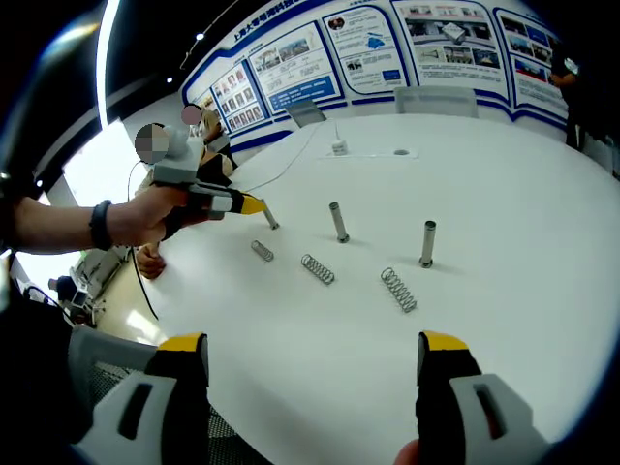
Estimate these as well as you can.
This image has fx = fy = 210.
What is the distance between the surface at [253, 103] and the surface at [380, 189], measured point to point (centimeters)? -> Around 308.1 cm, point to point.
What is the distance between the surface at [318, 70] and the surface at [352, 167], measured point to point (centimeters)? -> Around 216.6 cm, point to point.
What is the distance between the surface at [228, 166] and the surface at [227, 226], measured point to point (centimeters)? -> Around 43.3 cm, point to point.
